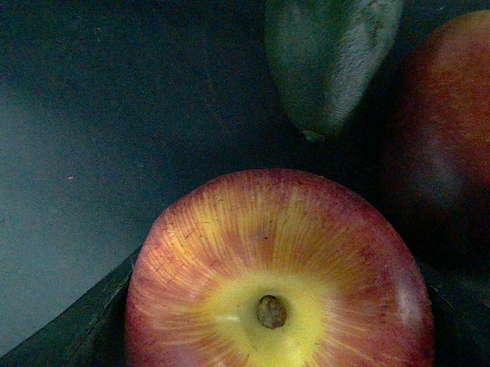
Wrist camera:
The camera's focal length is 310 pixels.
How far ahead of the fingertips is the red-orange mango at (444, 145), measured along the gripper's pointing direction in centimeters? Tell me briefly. About 1.1 cm, forward only.
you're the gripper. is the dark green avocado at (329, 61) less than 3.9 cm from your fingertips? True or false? False
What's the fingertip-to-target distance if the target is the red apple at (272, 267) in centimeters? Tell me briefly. About 3.7 cm.
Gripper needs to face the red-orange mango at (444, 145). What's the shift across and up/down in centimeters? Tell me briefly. 5.3 cm to the right and 3.4 cm up should do it.
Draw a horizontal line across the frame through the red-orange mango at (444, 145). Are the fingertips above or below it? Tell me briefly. The fingertips appear below the red-orange mango at (444, 145) in the frame.
